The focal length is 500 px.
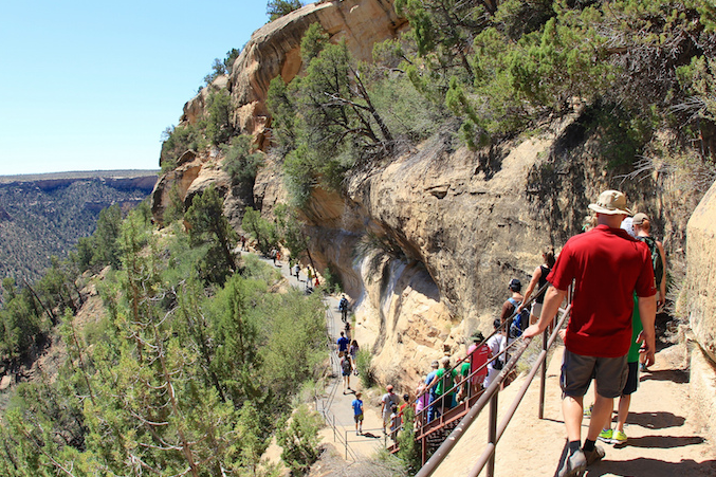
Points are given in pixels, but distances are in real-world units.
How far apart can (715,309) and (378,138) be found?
1582 cm

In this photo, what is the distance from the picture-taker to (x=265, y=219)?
115 feet

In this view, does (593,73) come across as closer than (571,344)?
No

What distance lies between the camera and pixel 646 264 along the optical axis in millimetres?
3190

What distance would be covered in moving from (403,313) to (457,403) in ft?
24.7

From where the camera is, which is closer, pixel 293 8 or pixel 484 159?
pixel 484 159

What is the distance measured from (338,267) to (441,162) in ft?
42.2

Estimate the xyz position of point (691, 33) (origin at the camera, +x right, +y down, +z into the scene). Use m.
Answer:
(5.20, -3.20, 7.54)

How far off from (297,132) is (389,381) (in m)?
13.5

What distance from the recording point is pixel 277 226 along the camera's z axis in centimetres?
3178

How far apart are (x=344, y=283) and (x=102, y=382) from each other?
1237 cm

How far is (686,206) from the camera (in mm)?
6905

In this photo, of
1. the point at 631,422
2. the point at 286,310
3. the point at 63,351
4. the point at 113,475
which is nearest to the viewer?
the point at 631,422

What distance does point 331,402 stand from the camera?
1657 cm

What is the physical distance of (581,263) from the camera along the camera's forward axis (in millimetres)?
3124

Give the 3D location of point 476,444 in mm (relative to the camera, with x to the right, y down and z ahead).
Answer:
(1184, 2057, 4945)

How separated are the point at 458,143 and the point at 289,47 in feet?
83.7

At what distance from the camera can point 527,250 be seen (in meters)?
10.1

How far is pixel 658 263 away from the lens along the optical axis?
4.78m

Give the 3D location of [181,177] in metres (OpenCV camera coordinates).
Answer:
(-15.03, -5.24, 42.53)

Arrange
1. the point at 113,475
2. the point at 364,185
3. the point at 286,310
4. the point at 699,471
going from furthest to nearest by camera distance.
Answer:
the point at 286,310
the point at 364,185
the point at 113,475
the point at 699,471

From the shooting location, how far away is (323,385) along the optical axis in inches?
721

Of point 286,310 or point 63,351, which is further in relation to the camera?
point 63,351
